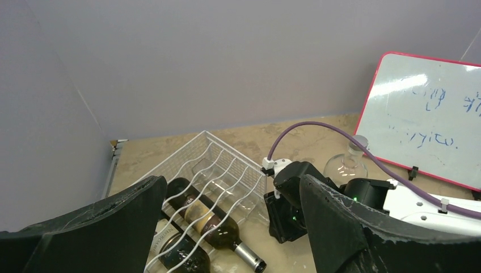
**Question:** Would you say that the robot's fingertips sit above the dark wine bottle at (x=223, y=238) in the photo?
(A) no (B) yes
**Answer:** B

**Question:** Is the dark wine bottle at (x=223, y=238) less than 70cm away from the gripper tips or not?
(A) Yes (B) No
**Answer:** A

